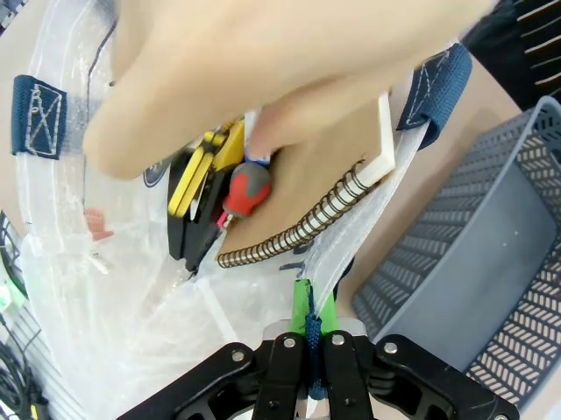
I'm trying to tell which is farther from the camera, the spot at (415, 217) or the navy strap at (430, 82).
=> The spot at (415, 217) is deeper.
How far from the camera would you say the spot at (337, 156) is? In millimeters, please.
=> I'd estimate 147 millimeters.
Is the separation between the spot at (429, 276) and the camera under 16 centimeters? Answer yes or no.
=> No
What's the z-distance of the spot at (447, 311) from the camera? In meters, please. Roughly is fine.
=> 0.36 meters, roughly.
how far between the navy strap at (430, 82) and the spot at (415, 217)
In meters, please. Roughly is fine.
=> My estimate is 0.27 meters.
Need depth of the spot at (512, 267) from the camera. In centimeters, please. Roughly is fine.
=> Depth: 36 centimeters.
